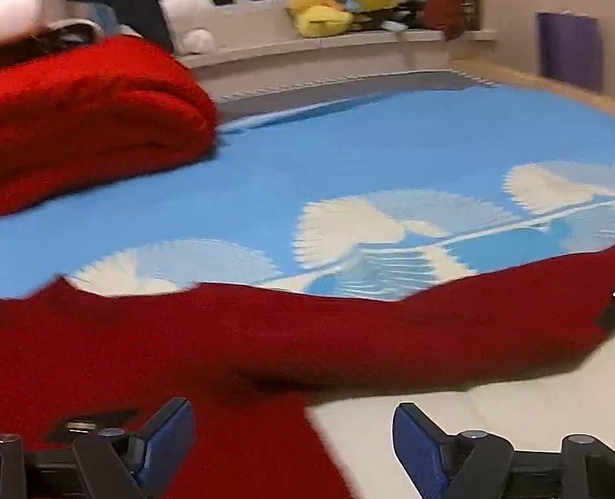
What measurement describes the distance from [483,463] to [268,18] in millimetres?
2066

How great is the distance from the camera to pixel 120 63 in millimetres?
713

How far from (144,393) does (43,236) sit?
0.424 m

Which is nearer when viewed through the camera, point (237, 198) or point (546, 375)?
point (546, 375)

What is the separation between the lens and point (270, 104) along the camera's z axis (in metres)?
1.102

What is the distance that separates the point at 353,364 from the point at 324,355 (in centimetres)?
2.0

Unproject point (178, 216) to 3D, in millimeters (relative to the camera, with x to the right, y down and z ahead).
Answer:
(-168, -45, 619)

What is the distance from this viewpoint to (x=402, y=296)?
0.409m

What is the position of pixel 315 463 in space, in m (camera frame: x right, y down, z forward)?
(0.005, 0.122, 0.258)

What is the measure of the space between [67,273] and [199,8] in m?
0.968

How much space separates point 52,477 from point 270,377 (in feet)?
0.791

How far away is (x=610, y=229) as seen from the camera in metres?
0.478

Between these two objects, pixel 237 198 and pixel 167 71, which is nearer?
pixel 237 198

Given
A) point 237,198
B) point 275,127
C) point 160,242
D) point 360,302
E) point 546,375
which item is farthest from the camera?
point 275,127

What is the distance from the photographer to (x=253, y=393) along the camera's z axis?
12.04 inches

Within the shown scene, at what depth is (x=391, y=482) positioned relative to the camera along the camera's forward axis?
0.251m

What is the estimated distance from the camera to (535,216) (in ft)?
1.699

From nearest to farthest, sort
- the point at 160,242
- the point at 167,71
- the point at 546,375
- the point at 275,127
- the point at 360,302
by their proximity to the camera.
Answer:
the point at 546,375
the point at 360,302
the point at 160,242
the point at 167,71
the point at 275,127

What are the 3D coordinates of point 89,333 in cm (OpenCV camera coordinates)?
(-18.6, 6.9, 38.0)

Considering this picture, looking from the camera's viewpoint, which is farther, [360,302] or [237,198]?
[237,198]

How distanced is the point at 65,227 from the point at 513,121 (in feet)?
2.627

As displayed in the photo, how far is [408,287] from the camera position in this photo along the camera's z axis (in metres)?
0.419

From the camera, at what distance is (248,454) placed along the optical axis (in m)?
0.265
